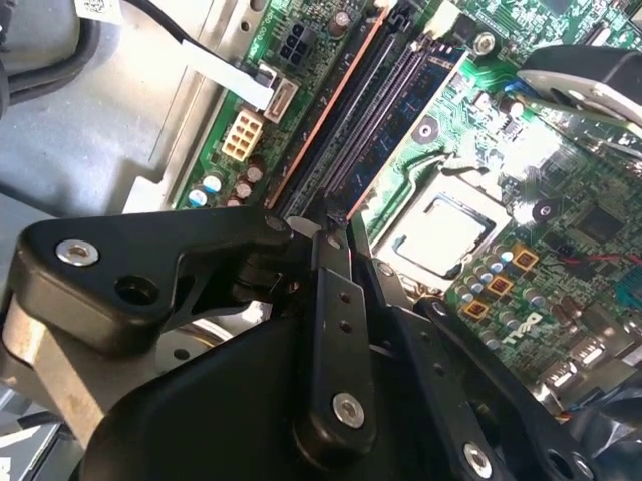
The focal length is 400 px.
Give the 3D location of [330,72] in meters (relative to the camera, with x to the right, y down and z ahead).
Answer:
(0.004, -0.066, 0.157)

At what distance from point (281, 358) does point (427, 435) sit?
0.097 feet

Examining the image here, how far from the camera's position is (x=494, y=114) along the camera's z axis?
0.558ft

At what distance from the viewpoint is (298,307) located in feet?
0.328

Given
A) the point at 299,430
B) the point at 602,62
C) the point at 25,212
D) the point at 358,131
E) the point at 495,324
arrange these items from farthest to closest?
the point at 495,324
the point at 25,212
the point at 358,131
the point at 602,62
the point at 299,430

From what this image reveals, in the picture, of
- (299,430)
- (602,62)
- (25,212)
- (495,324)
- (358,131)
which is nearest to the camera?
(299,430)

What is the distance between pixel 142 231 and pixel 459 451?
72 mm

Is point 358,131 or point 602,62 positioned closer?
point 602,62

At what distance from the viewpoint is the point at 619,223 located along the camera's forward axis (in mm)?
196

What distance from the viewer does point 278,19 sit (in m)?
0.151

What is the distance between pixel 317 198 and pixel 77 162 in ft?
0.400

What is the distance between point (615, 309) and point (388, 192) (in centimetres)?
14.7

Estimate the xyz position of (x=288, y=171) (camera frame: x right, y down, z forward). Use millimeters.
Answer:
(-13, -28, 164)

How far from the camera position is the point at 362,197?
16.5cm

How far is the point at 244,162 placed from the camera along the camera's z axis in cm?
17.3

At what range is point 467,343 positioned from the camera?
106mm

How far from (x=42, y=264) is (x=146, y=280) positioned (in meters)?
0.016

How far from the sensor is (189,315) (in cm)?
9.7

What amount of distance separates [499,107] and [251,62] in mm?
105

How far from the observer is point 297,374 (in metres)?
0.074

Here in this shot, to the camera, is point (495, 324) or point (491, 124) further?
point (495, 324)

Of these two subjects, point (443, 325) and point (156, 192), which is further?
point (156, 192)

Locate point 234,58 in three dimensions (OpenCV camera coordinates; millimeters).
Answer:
(-36, -77, 166)
